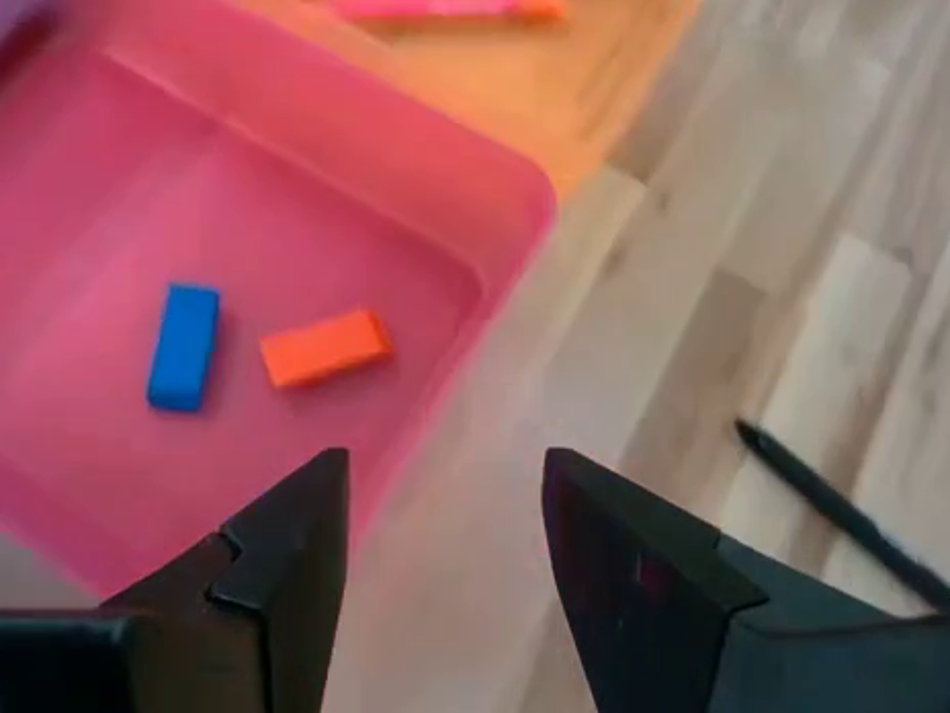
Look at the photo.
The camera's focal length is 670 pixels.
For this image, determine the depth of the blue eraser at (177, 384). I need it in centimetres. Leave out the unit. 25.1
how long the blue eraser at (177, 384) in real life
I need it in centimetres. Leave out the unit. 4.9
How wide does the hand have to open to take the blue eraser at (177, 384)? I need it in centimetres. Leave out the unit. 2.1
